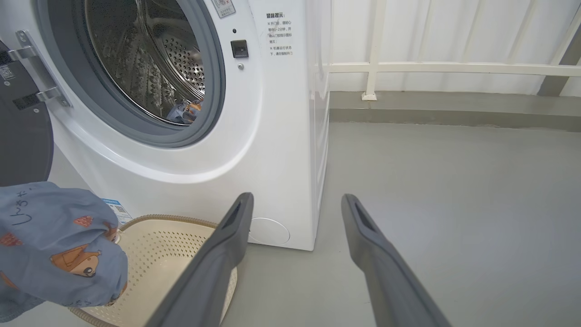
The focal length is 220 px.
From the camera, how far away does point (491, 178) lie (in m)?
0.68

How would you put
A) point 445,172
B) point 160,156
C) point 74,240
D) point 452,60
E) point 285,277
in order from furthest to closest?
point 452,60
point 445,172
point 285,277
point 160,156
point 74,240

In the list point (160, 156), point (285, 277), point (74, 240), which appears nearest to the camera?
point (74, 240)

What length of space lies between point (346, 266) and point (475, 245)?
1.041 ft

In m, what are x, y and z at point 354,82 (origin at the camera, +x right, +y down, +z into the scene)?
(0.312, -0.381, 1.072)

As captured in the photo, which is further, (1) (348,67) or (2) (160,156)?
(1) (348,67)

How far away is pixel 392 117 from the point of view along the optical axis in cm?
97.6

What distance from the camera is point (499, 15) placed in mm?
786

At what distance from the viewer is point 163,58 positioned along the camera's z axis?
58.5cm

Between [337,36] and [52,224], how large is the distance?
3.367 feet

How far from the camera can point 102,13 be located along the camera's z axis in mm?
419

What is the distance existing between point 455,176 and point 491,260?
0.29 meters

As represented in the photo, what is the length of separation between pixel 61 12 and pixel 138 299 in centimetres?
58.4

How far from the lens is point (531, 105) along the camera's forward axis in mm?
889

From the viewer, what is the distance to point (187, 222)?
0.50m

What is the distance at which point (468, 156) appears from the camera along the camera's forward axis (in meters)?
0.78

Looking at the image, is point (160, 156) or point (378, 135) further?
point (378, 135)

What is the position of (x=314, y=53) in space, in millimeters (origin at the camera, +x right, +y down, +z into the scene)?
(35, -151, 312)

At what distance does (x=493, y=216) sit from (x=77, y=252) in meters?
0.86

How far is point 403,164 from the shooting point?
78.1cm

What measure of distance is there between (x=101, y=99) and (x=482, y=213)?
951 mm

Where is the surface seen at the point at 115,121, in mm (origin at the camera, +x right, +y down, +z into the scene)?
(-346, -79, 433)
